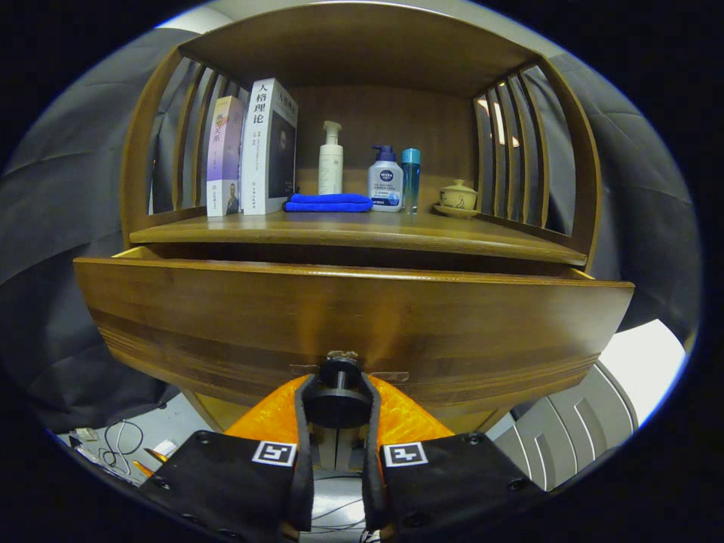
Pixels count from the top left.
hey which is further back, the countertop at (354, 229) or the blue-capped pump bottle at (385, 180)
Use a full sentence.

Between the countertop at (354, 229) and the blue-capped pump bottle at (385, 180), the object deeper in the scene is the blue-capped pump bottle.

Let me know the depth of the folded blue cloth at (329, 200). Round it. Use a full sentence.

The folded blue cloth at (329, 200) is at a depth of 36 centimeters.

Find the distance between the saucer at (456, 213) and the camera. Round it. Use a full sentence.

The saucer at (456, 213) has a depth from the camera of 41 centimeters.

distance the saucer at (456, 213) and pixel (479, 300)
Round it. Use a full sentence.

A straight line from the saucer at (456, 213) to pixel (479, 300) would be 35 centimeters long.

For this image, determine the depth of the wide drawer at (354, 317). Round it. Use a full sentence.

The wide drawer at (354, 317) lies at roughly 12 centimeters from the camera.

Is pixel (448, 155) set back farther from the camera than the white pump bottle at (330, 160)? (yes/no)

yes

